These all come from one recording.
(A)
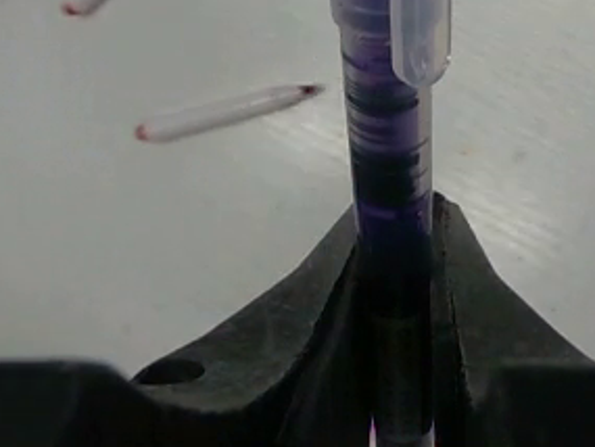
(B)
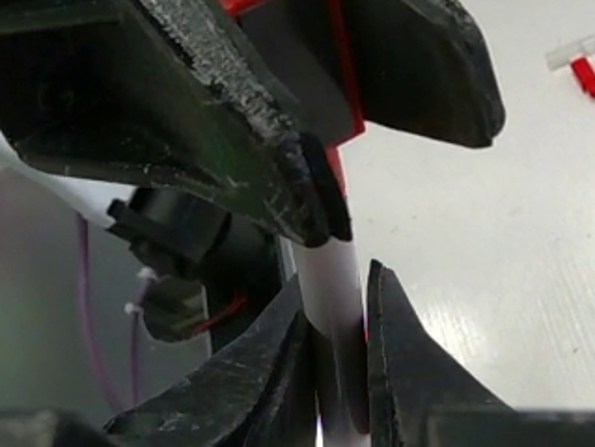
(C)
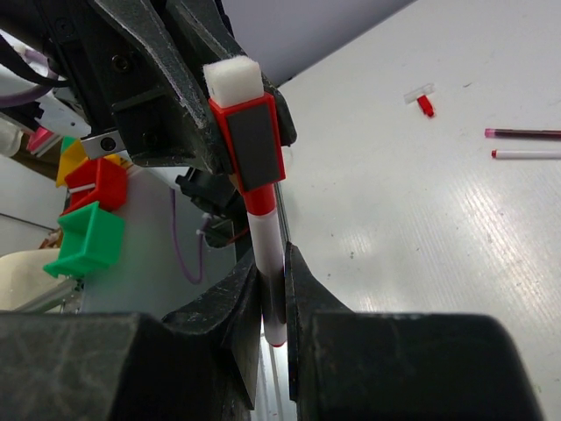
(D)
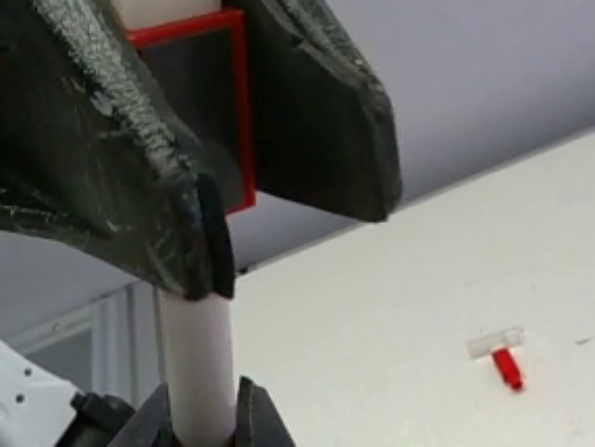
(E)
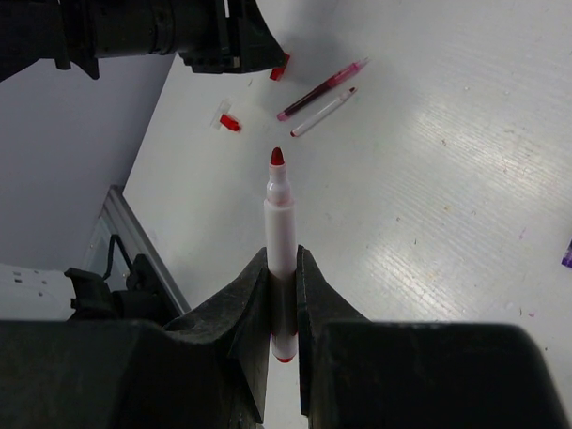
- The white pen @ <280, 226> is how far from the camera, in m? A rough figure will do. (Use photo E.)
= 0.11
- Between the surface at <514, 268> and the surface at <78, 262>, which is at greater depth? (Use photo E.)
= surface at <78, 262>
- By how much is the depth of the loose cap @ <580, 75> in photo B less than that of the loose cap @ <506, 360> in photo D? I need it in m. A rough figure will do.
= 0.09
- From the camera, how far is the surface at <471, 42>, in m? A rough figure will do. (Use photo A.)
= 0.29
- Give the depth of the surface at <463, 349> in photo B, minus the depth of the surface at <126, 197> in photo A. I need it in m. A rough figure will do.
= 0.11
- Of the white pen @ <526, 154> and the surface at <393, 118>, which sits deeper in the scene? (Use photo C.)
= surface at <393, 118>
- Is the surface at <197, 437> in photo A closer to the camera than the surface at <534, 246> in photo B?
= yes
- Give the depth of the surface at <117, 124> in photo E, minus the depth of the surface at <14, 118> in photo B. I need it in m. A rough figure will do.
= 0.56
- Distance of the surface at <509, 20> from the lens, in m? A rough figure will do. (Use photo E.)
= 0.28
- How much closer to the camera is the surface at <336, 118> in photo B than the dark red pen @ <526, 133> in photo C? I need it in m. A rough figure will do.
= 0.31
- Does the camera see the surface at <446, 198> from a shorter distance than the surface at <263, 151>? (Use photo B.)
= no
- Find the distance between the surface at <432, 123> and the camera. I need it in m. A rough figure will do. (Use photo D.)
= 0.80
